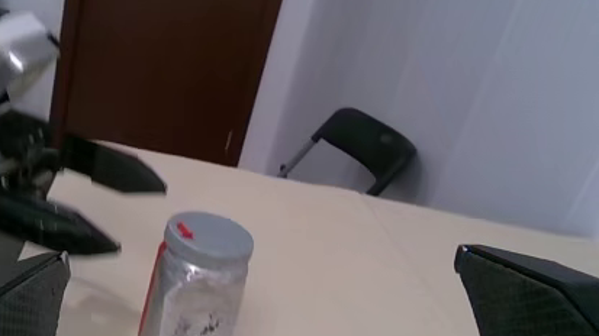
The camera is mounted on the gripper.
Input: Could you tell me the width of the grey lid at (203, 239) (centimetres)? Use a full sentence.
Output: The span of the grey lid at (203, 239) from edge to edge is 5.2 centimetres.
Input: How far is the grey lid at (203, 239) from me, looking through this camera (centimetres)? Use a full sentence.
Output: The camera sees the grey lid at (203, 239) at a depth of 32.4 centimetres.
